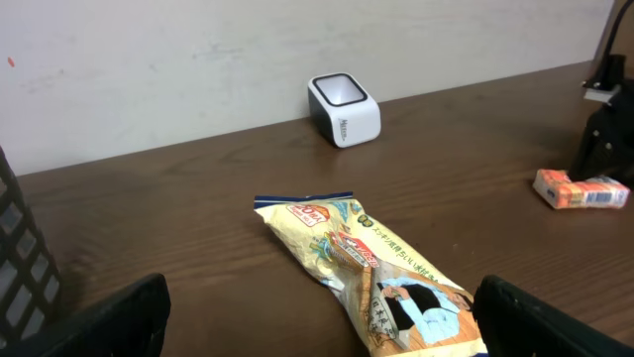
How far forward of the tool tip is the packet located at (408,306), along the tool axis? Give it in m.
0.076 m.
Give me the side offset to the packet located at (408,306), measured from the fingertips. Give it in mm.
57 mm right.
